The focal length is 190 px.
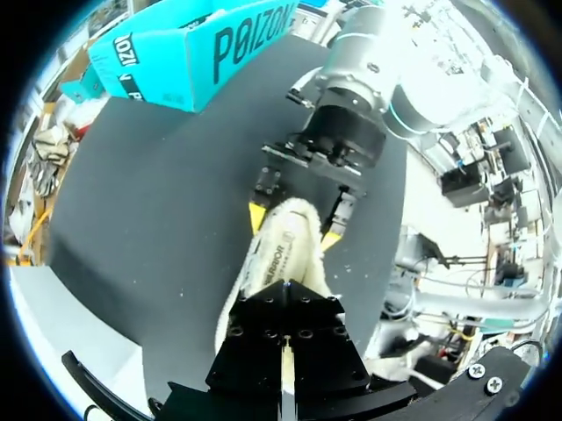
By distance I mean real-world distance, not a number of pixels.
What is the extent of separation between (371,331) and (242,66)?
0.57 m

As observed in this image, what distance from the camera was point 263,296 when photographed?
8.7 cm

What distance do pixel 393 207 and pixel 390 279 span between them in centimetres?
14.2

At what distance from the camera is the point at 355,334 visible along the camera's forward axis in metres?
0.26

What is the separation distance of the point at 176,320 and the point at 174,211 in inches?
5.87

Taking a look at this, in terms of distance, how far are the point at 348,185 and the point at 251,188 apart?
127 mm

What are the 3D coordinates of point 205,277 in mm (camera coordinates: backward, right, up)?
(-213, -104, -80)

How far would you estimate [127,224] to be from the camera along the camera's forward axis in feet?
0.62

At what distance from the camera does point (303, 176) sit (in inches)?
10.85

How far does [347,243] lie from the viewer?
0.919 feet

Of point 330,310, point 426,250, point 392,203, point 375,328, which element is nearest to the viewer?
point 330,310

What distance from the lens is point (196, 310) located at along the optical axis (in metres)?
0.20

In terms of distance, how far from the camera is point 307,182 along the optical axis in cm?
27.6

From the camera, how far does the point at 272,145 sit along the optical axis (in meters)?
0.20

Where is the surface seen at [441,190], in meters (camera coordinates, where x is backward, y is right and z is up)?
(-1.560, 1.774, 0.285)

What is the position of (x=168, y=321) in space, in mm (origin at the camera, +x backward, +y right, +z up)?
(-185, -160, -144)

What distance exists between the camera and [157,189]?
0.21 meters

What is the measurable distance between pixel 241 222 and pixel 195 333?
0.17 m

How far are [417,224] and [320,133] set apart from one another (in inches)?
67.66

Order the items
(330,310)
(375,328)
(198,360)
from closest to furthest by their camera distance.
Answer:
(330,310) → (198,360) → (375,328)

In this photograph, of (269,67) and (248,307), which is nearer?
(248,307)

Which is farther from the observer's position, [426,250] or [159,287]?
[426,250]

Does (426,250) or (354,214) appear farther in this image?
(426,250)
